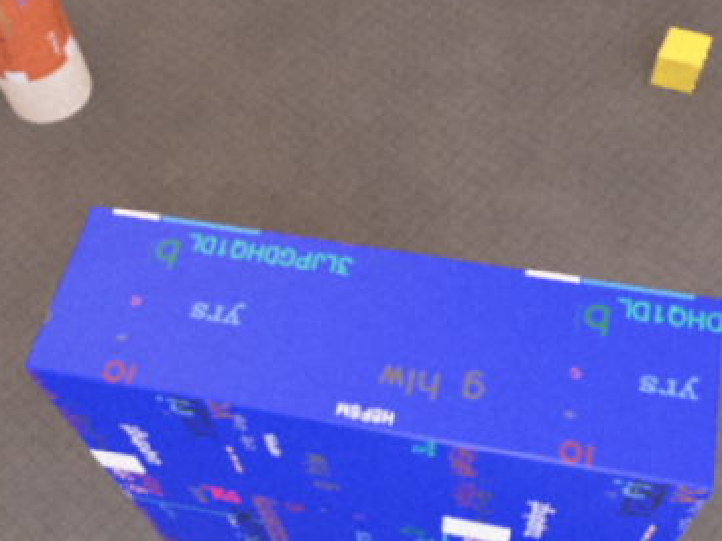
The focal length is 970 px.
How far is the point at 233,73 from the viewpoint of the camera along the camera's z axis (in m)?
0.71

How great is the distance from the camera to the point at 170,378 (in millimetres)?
266

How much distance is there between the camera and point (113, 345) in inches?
10.76

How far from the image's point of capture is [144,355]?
27.1 centimetres

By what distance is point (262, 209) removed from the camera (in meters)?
0.64

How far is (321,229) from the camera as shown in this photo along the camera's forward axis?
2.064 ft

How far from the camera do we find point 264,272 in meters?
0.28
